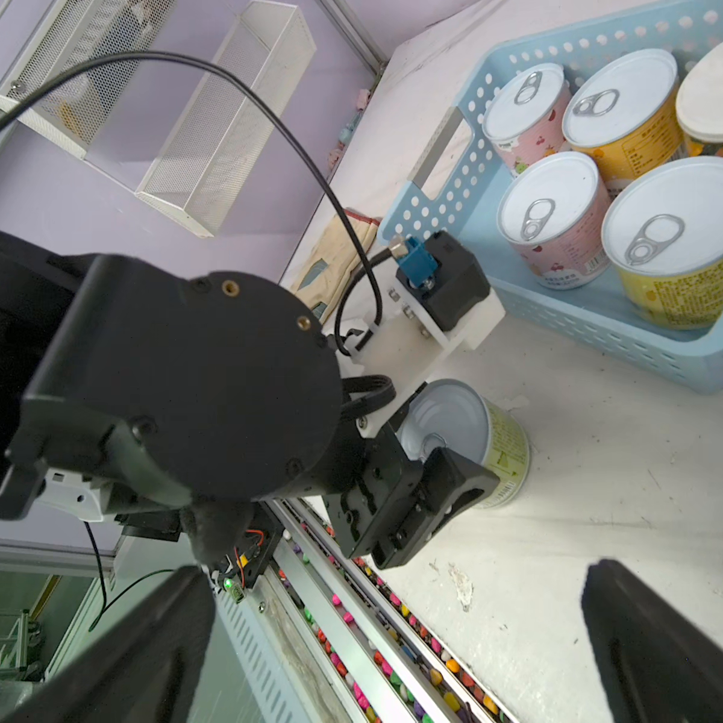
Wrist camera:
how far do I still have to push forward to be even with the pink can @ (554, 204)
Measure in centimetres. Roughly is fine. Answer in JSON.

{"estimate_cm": 25}

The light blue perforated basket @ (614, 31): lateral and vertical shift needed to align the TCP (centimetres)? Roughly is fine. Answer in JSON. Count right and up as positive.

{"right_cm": 16, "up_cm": 15}

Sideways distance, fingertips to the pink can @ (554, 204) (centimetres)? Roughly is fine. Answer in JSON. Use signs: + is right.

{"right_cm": 11}

